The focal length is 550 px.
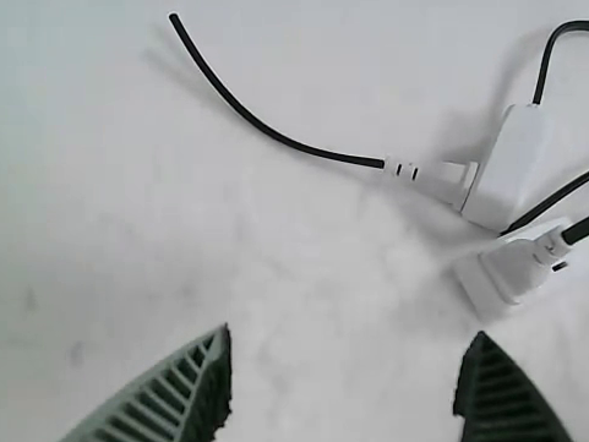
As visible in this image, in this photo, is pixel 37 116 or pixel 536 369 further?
pixel 37 116

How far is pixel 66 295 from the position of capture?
0.227 meters

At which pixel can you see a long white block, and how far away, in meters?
(508, 165), 0.230 meters

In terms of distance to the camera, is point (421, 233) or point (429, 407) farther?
point (421, 233)

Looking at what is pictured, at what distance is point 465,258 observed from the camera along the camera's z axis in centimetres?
22.9

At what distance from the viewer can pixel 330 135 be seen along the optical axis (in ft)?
0.874

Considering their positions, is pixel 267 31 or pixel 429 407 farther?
pixel 267 31

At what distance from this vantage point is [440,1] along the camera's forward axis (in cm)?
30.5

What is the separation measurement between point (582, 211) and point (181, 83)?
7.70 inches

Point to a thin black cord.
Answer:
(273, 132)

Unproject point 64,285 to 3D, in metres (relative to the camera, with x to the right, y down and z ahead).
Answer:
(-0.097, 0.027, 0.229)

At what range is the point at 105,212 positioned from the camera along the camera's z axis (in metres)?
0.244

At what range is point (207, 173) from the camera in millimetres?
255

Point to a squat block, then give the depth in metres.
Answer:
[518, 272], 0.204 metres

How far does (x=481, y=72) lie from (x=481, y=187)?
0.085 meters

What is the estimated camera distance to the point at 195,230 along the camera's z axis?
0.242 meters

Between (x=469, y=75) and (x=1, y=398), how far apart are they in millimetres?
258

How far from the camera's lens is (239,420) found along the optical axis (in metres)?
0.210

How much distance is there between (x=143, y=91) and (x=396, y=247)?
0.470ft

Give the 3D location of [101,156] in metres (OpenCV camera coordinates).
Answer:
(-0.090, -0.030, 0.255)
